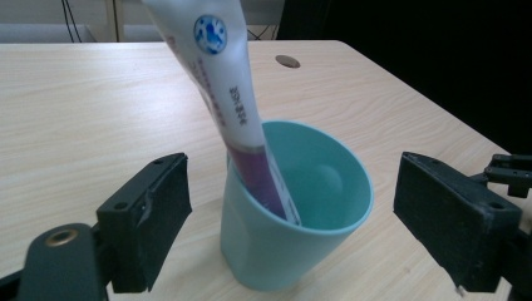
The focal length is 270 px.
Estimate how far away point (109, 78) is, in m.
0.332
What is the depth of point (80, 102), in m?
0.290
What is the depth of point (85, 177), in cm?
22.8
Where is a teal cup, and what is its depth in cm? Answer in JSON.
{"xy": [295, 250], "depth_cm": 14.1}
